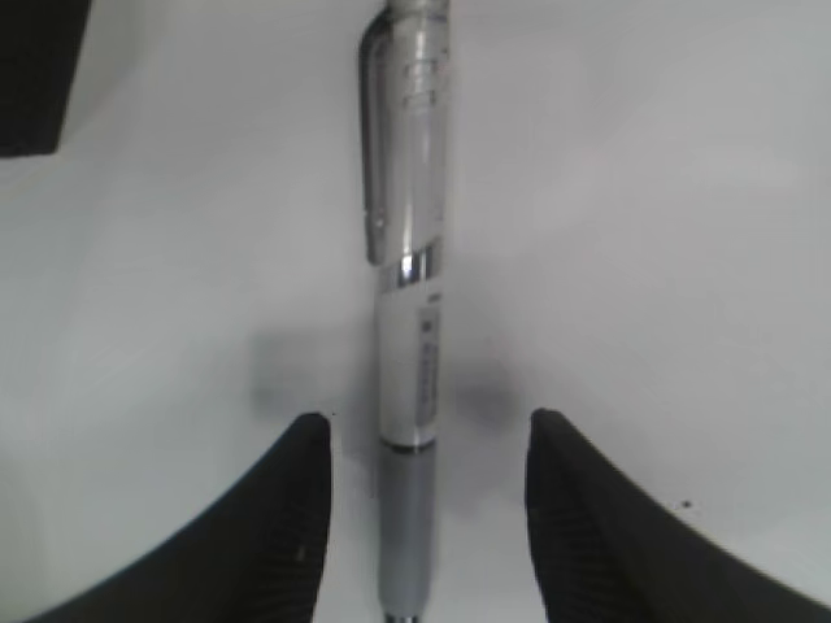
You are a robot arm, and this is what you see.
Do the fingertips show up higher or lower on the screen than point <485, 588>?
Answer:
Higher
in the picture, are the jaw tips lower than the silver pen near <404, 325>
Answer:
Yes
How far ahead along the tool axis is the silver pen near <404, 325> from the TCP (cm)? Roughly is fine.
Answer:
Approximately 1 centimetre
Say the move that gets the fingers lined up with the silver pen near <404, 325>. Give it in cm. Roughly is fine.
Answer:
Left: 0 centimetres / up: 2 centimetres
